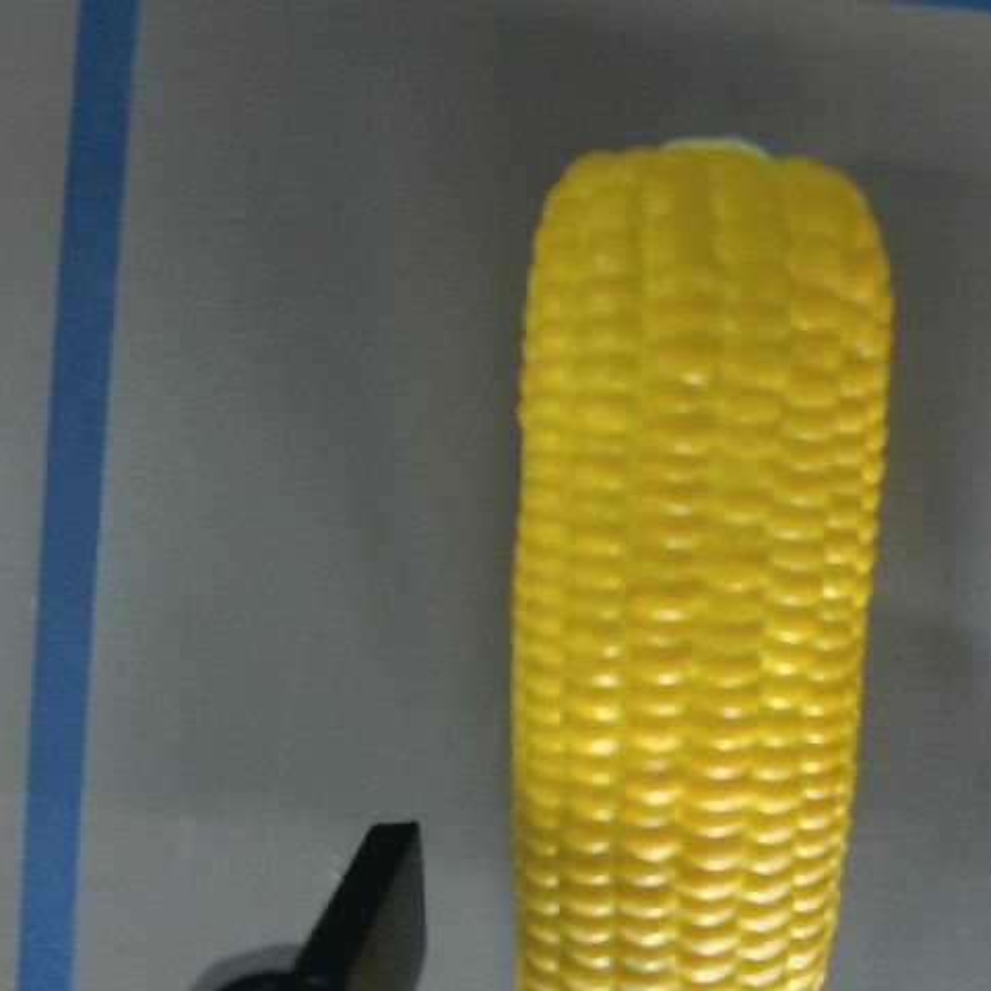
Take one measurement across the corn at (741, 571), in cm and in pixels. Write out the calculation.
Actual size ≈ 4.6 cm
Edges: (516, 562), (871, 577)
Size in the image = √((871 − 516)² + (577 − 562)²) = 355 px
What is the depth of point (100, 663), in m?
0.162
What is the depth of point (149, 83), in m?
0.154
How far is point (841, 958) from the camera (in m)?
0.164
